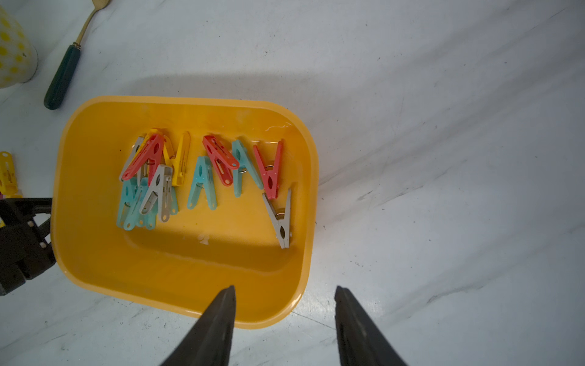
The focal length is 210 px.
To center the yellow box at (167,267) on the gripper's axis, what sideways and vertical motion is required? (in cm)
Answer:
Left: 12.7 cm, then down: 8.4 cm
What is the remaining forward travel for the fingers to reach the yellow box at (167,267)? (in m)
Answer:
About 0.094 m
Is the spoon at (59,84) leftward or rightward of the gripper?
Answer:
Left
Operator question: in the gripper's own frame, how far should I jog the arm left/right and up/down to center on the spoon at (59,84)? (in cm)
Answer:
Left: 30.0 cm, then up: 7.6 cm
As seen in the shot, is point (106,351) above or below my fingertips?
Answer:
Below
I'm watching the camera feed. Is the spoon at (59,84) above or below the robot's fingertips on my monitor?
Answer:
Above
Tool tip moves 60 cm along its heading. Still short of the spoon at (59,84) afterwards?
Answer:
No
